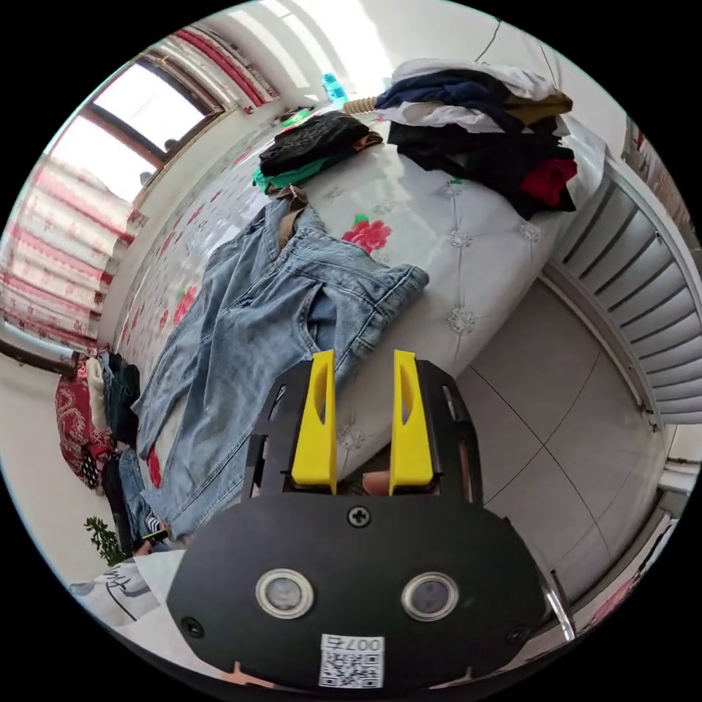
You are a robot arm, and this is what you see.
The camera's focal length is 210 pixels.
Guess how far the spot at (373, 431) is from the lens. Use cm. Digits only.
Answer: 24.9
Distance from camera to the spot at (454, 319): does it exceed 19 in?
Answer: no
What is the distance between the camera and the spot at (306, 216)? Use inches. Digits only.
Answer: 14.4
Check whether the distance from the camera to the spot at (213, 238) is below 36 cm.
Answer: no
